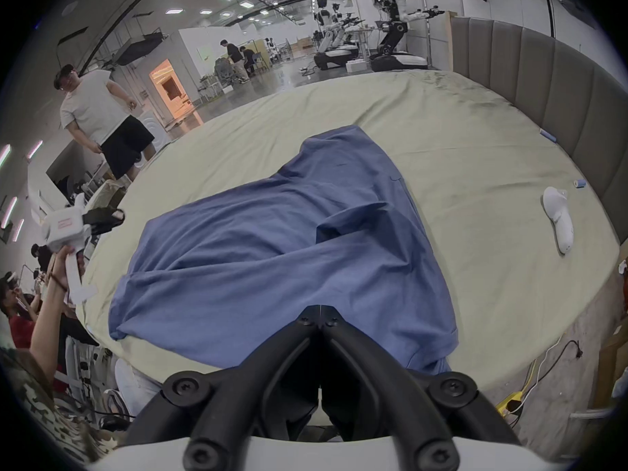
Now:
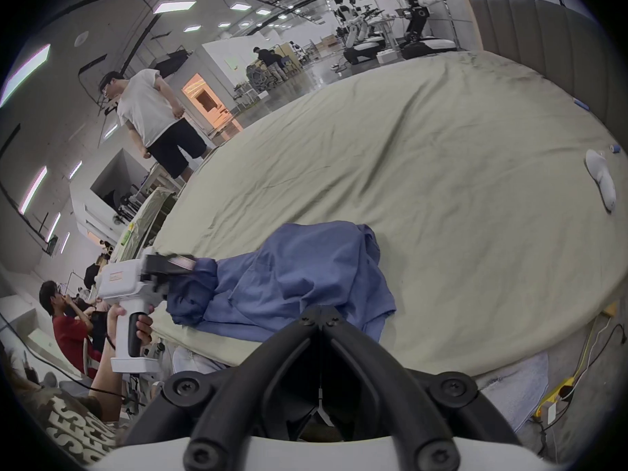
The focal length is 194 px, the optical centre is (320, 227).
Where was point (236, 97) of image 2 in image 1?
[201, 89]
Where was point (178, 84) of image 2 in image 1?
[146, 68]
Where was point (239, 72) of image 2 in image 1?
[209, 63]
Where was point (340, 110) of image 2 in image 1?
[287, 120]
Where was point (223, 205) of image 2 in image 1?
[160, 214]
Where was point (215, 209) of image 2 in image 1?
[152, 216]
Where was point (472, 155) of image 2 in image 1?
[411, 186]
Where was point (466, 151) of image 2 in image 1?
[405, 180]
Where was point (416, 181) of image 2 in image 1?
hidden
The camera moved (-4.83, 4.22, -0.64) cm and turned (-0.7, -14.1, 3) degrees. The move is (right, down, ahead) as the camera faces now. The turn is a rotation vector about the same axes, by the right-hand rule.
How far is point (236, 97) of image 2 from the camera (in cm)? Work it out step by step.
In image 1: (201, 89)
Lens distortion: too large to triangulate
Depth by eye ~ 540.8 cm
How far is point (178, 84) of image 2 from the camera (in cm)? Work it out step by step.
In image 1: (146, 68)
Lens distortion: too large to triangulate
Depth by eye ~ 473.5 cm
